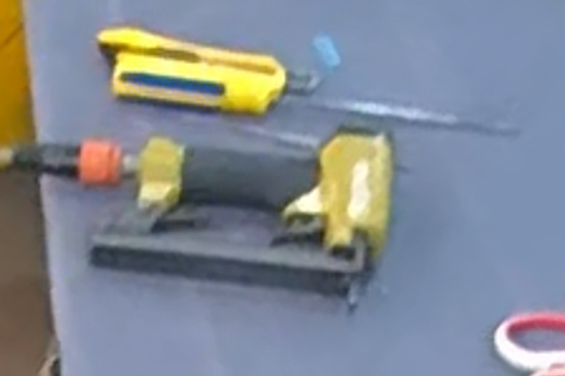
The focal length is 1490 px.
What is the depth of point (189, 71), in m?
1.077
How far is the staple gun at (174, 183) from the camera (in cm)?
100.6
